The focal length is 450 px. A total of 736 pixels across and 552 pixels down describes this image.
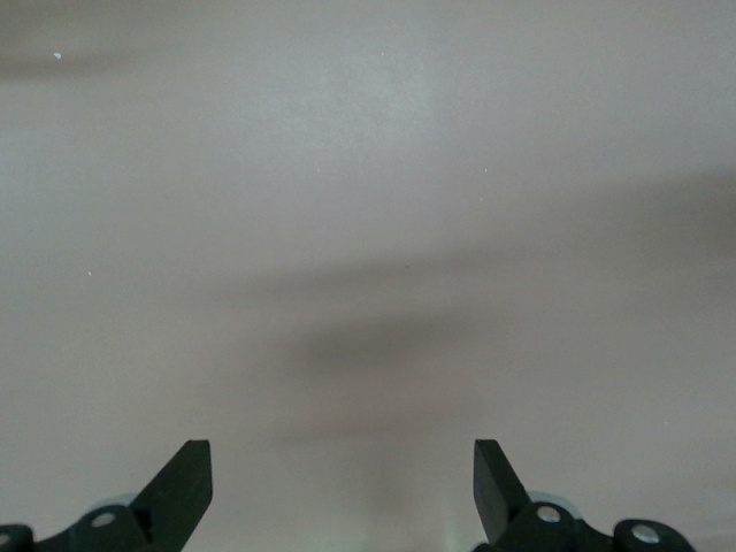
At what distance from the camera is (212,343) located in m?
0.570

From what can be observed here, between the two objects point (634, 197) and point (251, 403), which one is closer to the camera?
point (634, 197)

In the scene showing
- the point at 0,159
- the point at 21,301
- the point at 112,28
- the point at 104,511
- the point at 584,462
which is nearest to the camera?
the point at 104,511

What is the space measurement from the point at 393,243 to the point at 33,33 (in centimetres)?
45.8

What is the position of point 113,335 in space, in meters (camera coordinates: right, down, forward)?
(-0.330, 0.069, 0.566)

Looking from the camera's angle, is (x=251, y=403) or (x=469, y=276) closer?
(x=469, y=276)

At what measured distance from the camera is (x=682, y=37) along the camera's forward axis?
1.614ft

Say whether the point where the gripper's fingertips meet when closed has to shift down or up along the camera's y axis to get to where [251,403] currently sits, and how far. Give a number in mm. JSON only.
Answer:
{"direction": "down", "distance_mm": 100}

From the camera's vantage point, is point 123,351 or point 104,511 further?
point 123,351

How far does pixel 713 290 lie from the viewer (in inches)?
22.07

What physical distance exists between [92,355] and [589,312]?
0.642 meters

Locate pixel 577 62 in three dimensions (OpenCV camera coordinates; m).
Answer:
(0.232, -0.246, 0.497)

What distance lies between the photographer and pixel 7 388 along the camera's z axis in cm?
58.1

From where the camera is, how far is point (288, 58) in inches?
19.39

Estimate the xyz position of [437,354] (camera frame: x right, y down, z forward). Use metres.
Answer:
(0.085, 0.095, 0.577)

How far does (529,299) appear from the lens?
561 mm

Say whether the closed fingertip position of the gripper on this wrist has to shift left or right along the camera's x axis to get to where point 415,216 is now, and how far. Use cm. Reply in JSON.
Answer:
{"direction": "right", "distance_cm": 6.3}

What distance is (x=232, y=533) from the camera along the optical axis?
0.639m

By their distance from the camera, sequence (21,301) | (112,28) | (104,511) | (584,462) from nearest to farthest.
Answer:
(104,511), (112,28), (21,301), (584,462)

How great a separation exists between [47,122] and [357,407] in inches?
19.83

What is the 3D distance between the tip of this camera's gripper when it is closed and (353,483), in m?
0.508

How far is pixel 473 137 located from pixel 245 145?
0.263 meters

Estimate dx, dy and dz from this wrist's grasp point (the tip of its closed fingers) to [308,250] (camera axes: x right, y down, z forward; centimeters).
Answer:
(-6.6, -10.0, 37.9)

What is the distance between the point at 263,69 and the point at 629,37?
1.341 ft

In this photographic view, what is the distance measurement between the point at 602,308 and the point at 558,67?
0.971ft

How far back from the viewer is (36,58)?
0.490m

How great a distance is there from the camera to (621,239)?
54.4 centimetres
